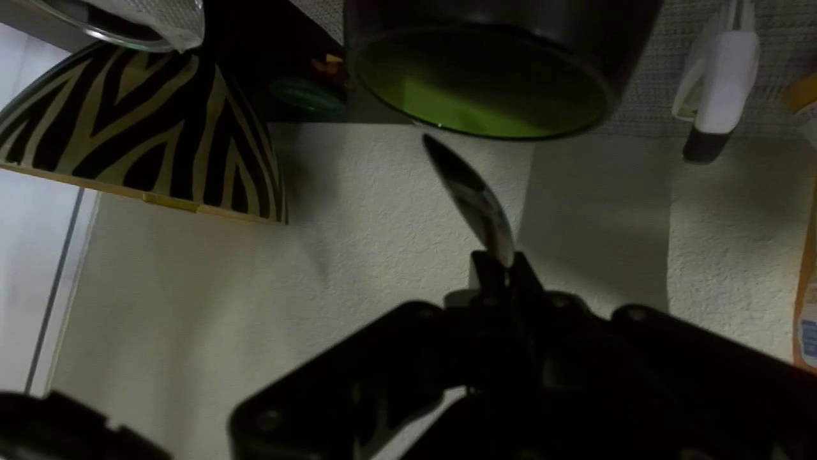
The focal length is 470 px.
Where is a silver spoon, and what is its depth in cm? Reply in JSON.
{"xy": [469, 190], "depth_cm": 16.4}
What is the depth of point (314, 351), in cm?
61.3
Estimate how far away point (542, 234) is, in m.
0.487
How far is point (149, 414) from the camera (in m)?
0.769
